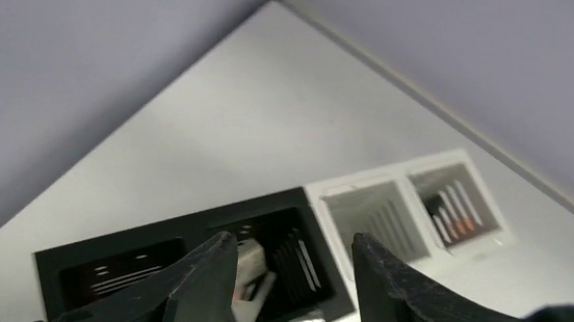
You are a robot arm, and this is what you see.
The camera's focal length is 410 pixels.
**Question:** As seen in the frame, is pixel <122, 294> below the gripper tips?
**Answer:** Yes.

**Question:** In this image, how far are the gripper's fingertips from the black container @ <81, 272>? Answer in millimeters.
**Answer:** 180 millimeters.

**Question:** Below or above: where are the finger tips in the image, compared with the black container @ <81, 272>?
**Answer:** Above.

